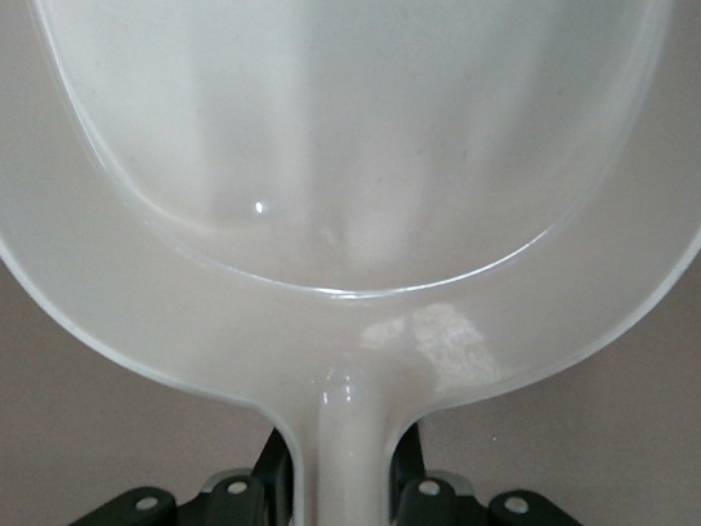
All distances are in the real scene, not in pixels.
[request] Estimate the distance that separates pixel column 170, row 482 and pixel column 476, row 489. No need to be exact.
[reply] The real-world distance between pixel column 170, row 482 and pixel column 476, row 489 is approximately 13cm.
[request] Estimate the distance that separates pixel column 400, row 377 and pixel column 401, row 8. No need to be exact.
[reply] The real-world distance between pixel column 400, row 377 and pixel column 401, row 8 is approximately 11cm.
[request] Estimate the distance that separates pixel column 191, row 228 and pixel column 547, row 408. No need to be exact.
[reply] The real-world distance between pixel column 191, row 228 and pixel column 547, row 408 is approximately 16cm.
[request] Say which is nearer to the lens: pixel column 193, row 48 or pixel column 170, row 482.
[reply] The nearer to the camera, of pixel column 193, row 48 and pixel column 170, row 482, is pixel column 193, row 48.
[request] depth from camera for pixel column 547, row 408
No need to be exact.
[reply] The distance from the camera to pixel column 547, row 408 is 20cm.
